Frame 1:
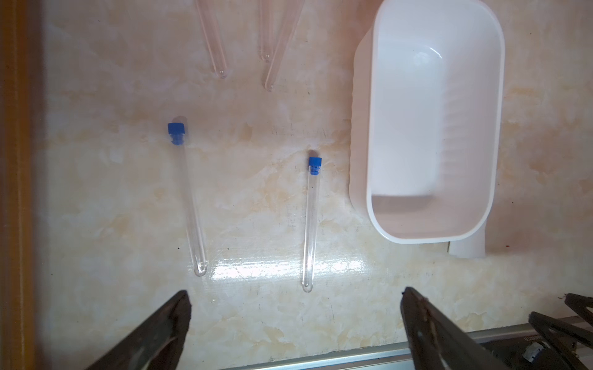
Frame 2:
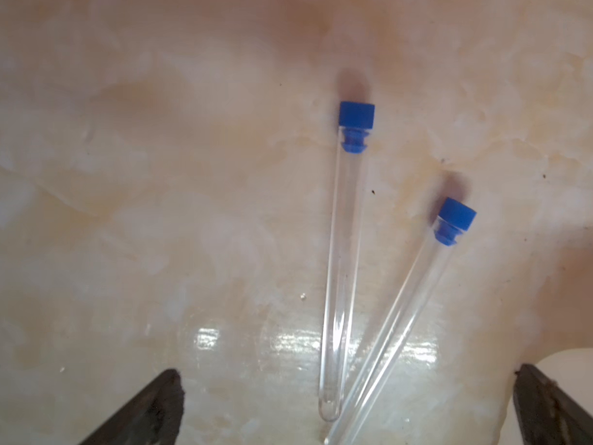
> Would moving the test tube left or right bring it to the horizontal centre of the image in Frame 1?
right
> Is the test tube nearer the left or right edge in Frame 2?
right
